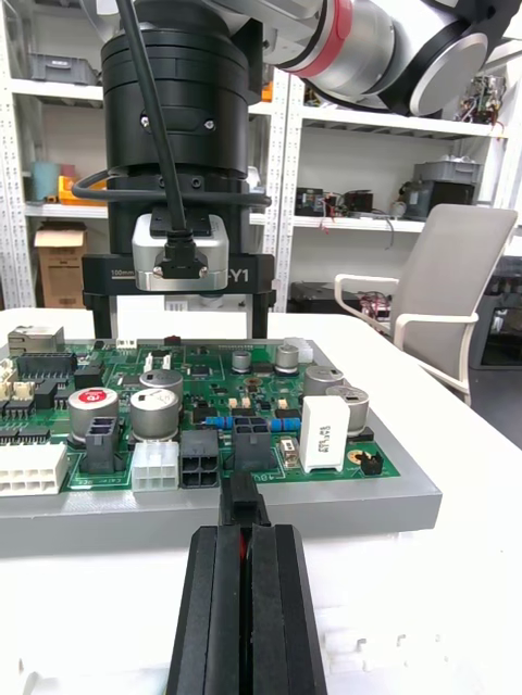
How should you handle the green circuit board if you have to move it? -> Gently, by its edges
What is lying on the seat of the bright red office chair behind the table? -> The chair behind the table isn't bright red; it is grey with light-coloured armrests.
Between the black socket at pixel x=200, y=472 and point x=339, y=191, which is nearer the lens? -> the black socket at pixel x=200, y=472
If you measured from the camera, how much farther would point x=335, y=184 be than point x=286, y=458? No need to be exact. -> approx. 2.6 metres
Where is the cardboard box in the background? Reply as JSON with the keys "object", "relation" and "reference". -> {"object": "cardboard box", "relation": "under", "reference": "shelf holding an orange item"}
What's the length of the vector from point x=62, y=190 to the black socket at pixel x=200, y=472? No need to be exact. -> approx. 2.5 metres
Tell me how far into the scene point x=346, y=344 sits, measured from the camera. No need to be exact. -> approx. 0.7 metres
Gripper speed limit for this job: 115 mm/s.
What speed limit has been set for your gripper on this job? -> The gripper speed limit for this job is 115 mm/s.
